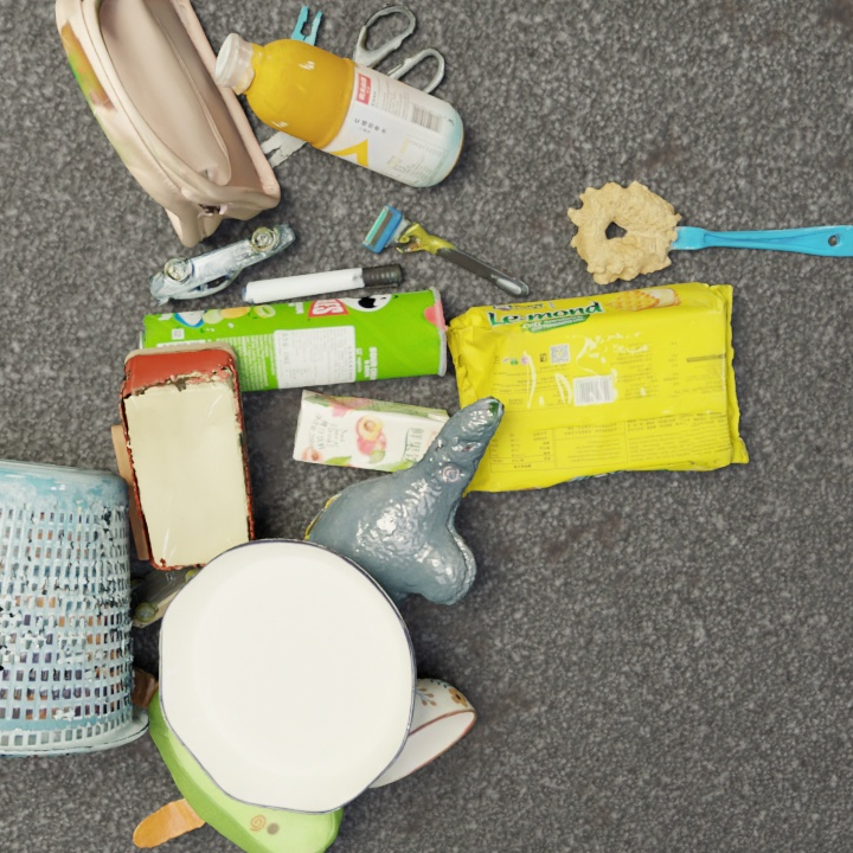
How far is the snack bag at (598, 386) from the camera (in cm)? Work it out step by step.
Edge pixels: (459, 402), (733, 373)
True span parallel to the image plane ≈ 22.7 cm
Span in pixels = √((733 − 459)² + (402 − 373)²) = 276 px
Focal length ≈ 1090 px
Distance from the camera = focal length × true span ÷ span in pixels = 1090 × 22.7 ÷ 276 = 89.6 cm
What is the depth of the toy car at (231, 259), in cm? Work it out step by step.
Edge pixels: (149, 290), (296, 238)
True span parallel to the image plane ≈ 12.2 cm
Span in pixels = √((296 − 149)² + (290 − 238)²) = 156 px
Distance from the camera = focal length × true span ÷ span in pixels = 1090 × 12.2 ÷ 156 = 85.2 cm
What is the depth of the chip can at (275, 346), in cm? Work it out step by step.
Edge pixels: (142, 346), (446, 320)
True span parallel to the image plane ≈ 24.1 cm
Span in pixels = √((446 − 142)² + (346 − 320)²) = 305 px
Distance from the camera = focal length × true span ÷ span in pixels = 1090 × 24.1 ÷ 305 = 86.1 cm
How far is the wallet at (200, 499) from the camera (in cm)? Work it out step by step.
Edge pixels: (111, 428), (251, 538)
True span parallel to the image plane ≈ 14.7 cm
Span in pixels = √((251 − 111)² + (538 − 428)²) = 178 px
Distance from the camera = focal length × true span ÷ span in pixels = 1090 × 14.7 ÷ 178 = 90.0 cm
